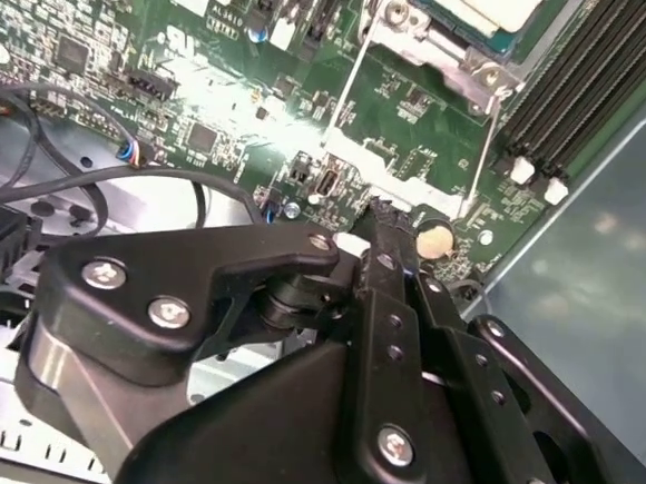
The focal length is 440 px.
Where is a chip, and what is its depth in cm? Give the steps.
Location: (72, 55)
Edge pixels: (66, 70), (76, 42)
Apparent span = sqrt((76 - 66)^2 + (70 - 42)^2) = 30 px
Actual span: about 1.3 cm
Distance = focal length * actual span / apparent span = 440 * 1.3 / 30 = 19.1 cm
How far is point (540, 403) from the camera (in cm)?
10.3
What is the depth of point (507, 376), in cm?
11.0
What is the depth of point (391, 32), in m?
0.170
